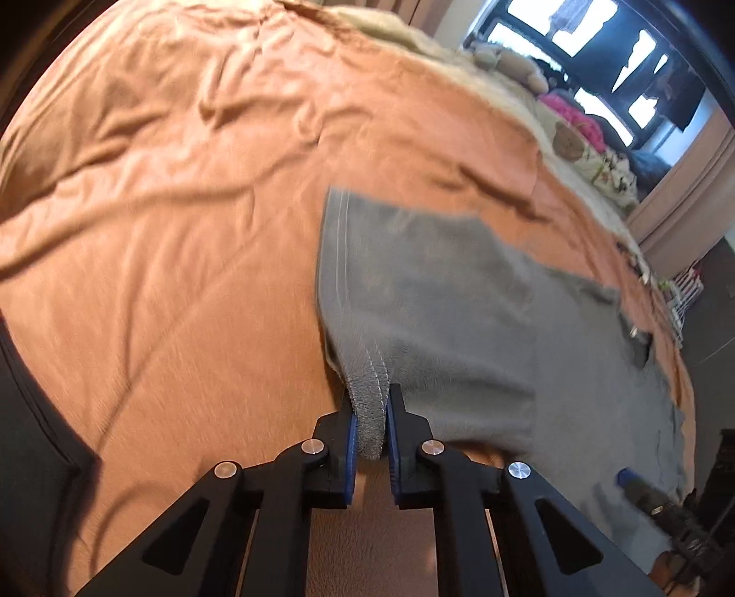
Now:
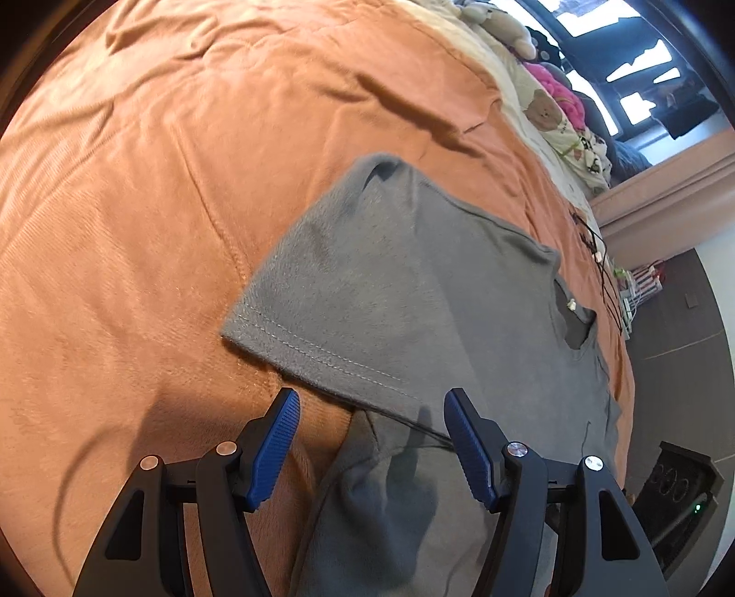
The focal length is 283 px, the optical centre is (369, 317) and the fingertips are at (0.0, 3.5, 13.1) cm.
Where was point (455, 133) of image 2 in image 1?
[532, 206]
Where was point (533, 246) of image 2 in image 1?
[601, 291]
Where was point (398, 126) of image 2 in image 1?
[494, 209]
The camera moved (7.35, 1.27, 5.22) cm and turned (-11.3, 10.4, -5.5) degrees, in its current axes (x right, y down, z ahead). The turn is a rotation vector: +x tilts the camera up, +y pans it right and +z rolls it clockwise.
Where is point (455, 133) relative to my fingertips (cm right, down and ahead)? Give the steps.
Match in image 1: (532, 206)
Lens distortion: too large to triangulate
Depth by eye ≈ 22.9 cm
Right of the camera ≈ 8.6 cm
Down from the camera ≈ -18.4 cm
From the fingertips = (right, down, depth) - fingertips = (8.6, -18.4, 22.9) - (0.0, 3.5, 13.1) = (8.6, -21.9, 9.8) cm
Between the fingers? no
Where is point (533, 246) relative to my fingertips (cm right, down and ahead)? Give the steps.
Match in image 1: (601, 291)
Lens distortion: too large to triangulate
Depth by eye ≈ 25.9 cm
Right of the camera ≈ 17.5 cm
Down from the camera ≈ -7.6 cm
From the fingertips = (right, down, depth) - fingertips = (17.5, -7.6, 25.9) - (0.0, 3.5, 13.1) = (17.5, -11.1, 12.8) cm
Between the fingers? no
